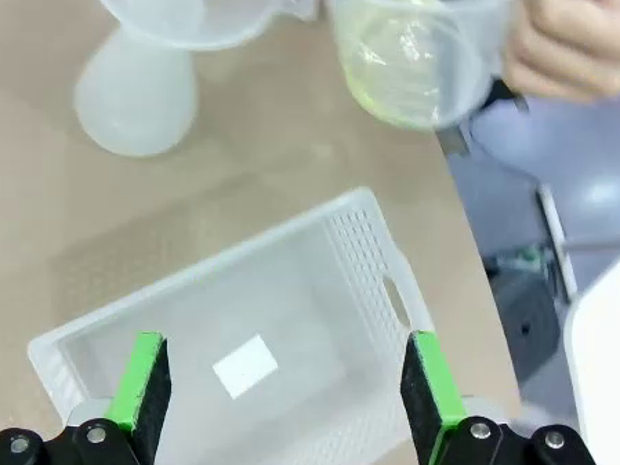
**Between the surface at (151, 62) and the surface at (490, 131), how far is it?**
Around 167.4 centimeters

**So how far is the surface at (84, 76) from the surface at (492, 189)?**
Around 162.7 centimeters

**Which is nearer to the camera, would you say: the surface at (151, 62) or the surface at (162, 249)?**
The surface at (151, 62)

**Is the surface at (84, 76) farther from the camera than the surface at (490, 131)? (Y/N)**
N

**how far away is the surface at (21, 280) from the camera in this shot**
Around 35.2 centimeters

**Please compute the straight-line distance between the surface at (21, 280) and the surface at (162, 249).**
Around 12.2 centimeters

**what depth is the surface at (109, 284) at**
Around 38.3 centimeters

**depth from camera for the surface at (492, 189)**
Around 175.9 centimeters

